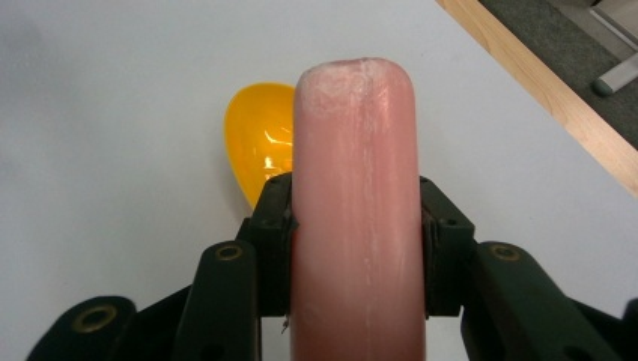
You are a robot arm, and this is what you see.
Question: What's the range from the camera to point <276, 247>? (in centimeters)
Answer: 7.4cm

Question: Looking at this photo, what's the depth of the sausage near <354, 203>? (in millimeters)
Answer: 73mm

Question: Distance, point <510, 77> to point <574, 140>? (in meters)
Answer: 0.073m

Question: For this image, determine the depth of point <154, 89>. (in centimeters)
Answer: 25.7cm

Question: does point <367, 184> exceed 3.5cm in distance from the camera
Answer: yes

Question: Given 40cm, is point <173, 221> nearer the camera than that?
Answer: yes

